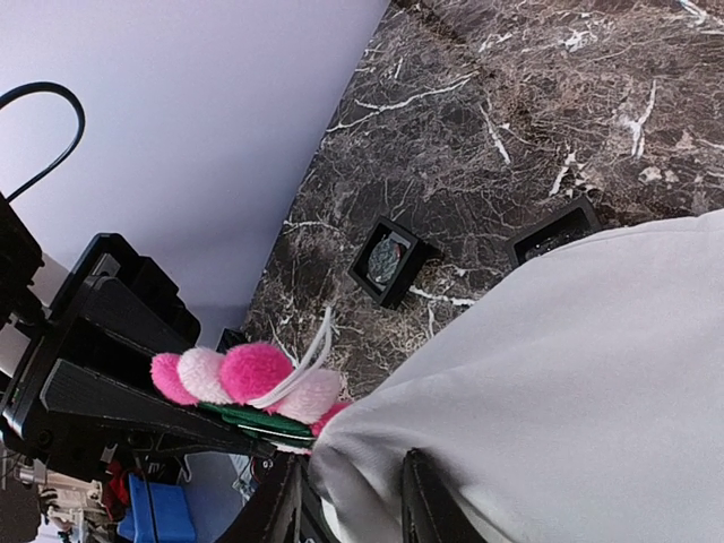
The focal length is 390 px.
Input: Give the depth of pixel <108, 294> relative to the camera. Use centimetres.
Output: 12.5
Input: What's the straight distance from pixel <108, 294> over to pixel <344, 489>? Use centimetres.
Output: 10.7
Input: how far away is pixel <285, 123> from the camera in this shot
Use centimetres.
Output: 60.5
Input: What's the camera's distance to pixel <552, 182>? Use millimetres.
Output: 262
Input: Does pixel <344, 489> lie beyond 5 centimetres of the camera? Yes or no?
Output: Yes
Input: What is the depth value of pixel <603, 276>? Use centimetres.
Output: 15.8
